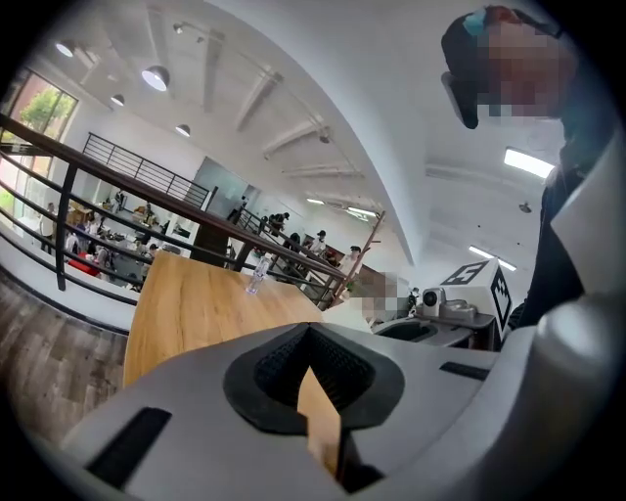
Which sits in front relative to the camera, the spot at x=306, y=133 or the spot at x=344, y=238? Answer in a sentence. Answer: Between the spot at x=344, y=238 and the spot at x=306, y=133, the nearer to the camera turns out to be the spot at x=306, y=133.
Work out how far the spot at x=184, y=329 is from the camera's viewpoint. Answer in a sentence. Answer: The camera is separated from the spot at x=184, y=329 by 0.33 m.
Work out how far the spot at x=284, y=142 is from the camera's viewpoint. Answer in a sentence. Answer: The distance from the camera to the spot at x=284, y=142 is 4.21 m.
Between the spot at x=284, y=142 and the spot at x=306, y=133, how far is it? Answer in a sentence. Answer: The distance separating the spot at x=306, y=133 and the spot at x=284, y=142 is roughly 1.12 m.
